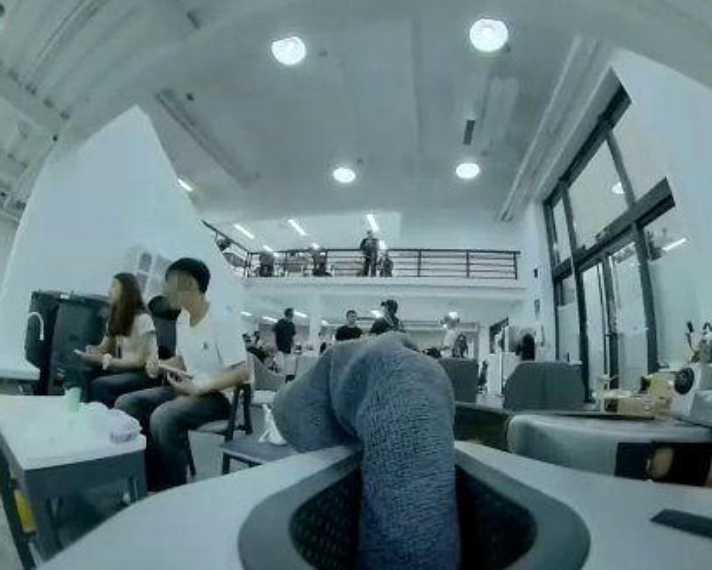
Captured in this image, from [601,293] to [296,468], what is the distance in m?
4.631

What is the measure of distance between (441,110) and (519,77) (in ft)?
4.549

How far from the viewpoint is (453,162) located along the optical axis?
4.989 metres

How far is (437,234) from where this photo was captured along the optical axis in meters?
6.067

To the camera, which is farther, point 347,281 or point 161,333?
point 347,281

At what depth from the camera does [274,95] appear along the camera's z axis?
392.0cm

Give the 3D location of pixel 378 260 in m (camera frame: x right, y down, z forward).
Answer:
(0.534, -0.593, 6.324)

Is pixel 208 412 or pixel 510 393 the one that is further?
pixel 510 393

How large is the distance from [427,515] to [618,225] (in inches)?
170.94

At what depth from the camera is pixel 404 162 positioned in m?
5.207

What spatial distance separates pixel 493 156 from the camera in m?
4.578

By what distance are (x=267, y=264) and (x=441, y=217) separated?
178.99 inches

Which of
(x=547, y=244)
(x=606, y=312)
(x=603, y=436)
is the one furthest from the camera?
(x=547, y=244)

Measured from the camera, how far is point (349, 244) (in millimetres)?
6694

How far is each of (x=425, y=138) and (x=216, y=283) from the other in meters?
4.545

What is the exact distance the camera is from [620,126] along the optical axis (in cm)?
231.2

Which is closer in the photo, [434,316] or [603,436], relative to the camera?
[603,436]

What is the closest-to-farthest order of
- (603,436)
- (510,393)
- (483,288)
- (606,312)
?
(603,436) → (510,393) → (606,312) → (483,288)

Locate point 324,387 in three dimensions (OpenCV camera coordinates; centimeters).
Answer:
(-1.4, 4.1, 10.3)

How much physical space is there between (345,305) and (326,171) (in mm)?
3045

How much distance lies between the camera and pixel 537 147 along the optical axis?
12.381ft

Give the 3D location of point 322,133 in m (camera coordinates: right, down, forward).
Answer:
(-0.689, -2.854, 4.728)

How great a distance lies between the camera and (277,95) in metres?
3.922
